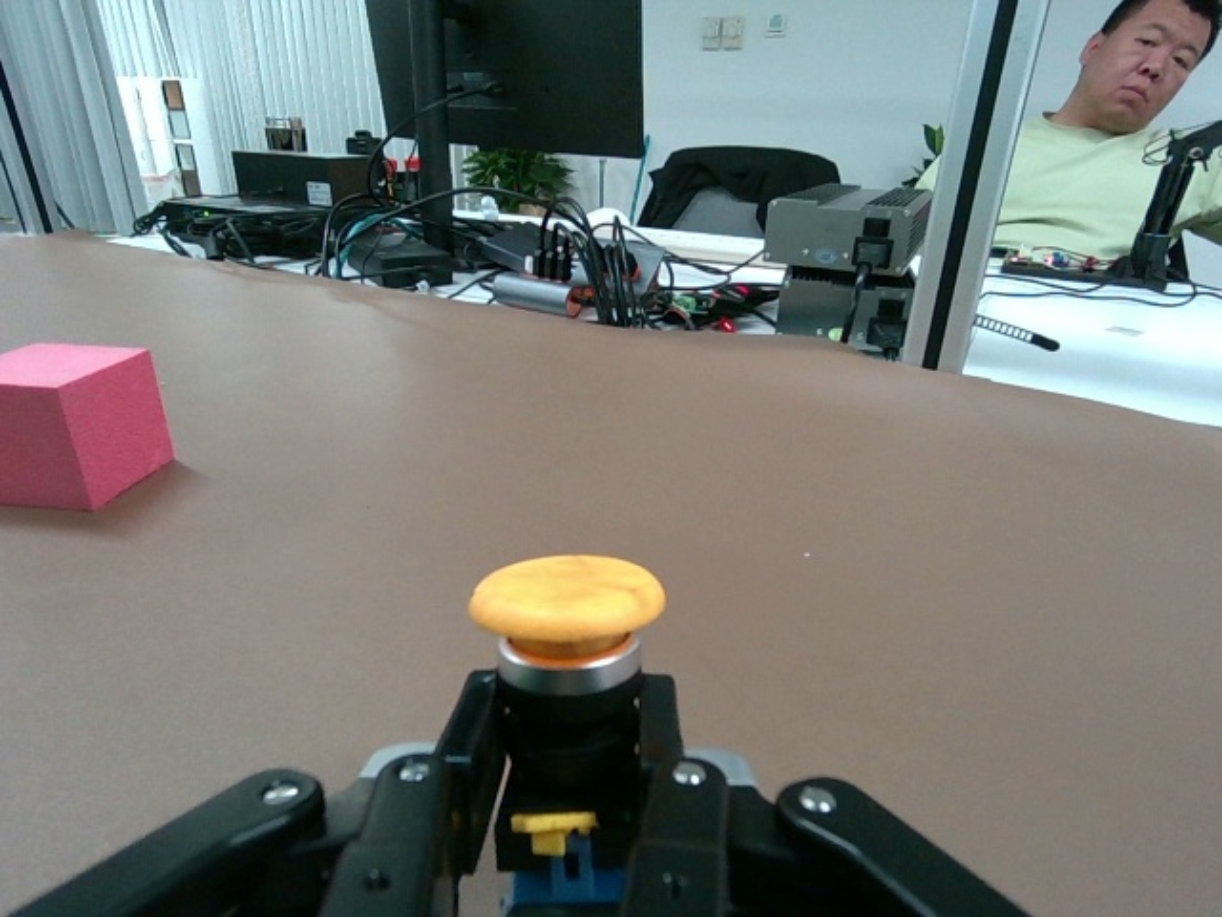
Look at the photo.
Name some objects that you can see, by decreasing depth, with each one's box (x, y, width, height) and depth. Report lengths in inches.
1. gray office chair: [638, 147, 202, 92], 79.4 in
2. black monitor: [367, 0, 276, 252], 34.7 in
3. gray metal box: [777, 267, 136, 86], 25.4 in
4. gray metal box: [764, 185, 168, 92], 24.5 in
5. pink foam block: [0, 344, 174, 166], 12.5 in

